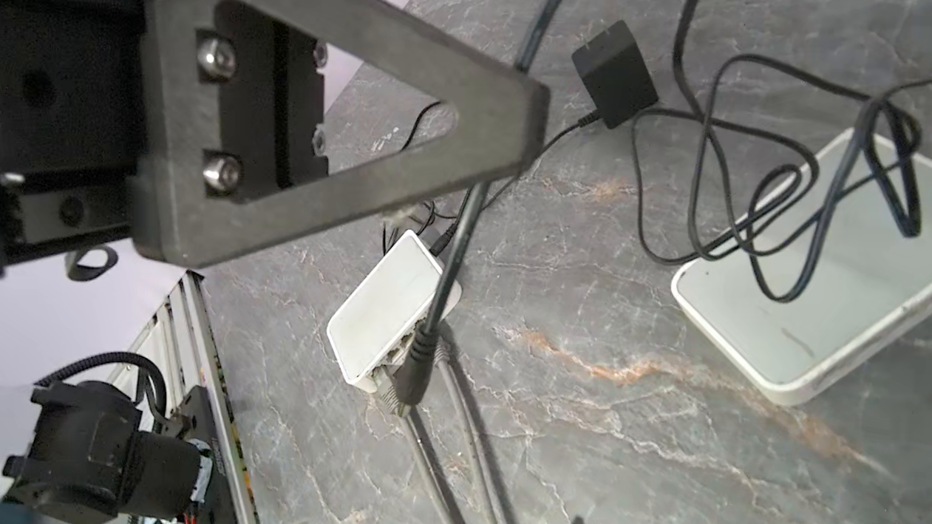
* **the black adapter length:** 5 cm
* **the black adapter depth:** 30 cm
